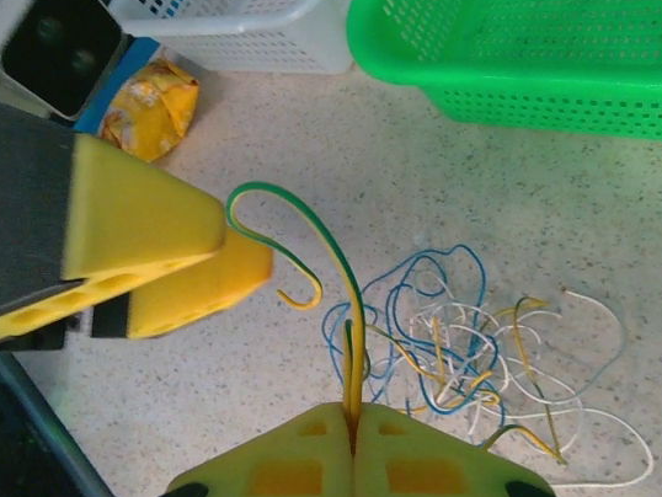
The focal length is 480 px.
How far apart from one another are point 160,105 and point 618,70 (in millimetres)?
405

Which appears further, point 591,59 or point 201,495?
point 591,59

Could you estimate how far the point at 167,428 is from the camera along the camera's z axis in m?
0.371

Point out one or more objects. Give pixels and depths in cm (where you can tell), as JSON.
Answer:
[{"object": "green basket", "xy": [543, 26], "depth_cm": 35.3}, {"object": "speckled desk", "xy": [641, 199], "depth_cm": 27.8}, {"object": "cables", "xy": [469, 346]}]

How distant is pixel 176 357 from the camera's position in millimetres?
396

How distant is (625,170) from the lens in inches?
11.37

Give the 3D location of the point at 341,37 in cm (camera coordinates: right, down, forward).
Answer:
(0.9, -16.8, 38.3)

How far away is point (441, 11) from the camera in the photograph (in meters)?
0.368

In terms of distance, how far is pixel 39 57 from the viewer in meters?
0.163

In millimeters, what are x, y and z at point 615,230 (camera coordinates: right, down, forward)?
(169, -11, 278)

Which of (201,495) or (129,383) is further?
(129,383)

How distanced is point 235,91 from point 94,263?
0.428 m

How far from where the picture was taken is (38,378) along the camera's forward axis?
465mm

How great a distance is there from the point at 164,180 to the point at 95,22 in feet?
0.313

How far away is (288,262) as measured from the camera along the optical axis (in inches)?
15.01

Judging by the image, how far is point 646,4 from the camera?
1.052 ft

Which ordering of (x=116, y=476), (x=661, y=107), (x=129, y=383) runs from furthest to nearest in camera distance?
(x=129, y=383), (x=116, y=476), (x=661, y=107)

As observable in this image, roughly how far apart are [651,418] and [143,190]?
0.849 feet
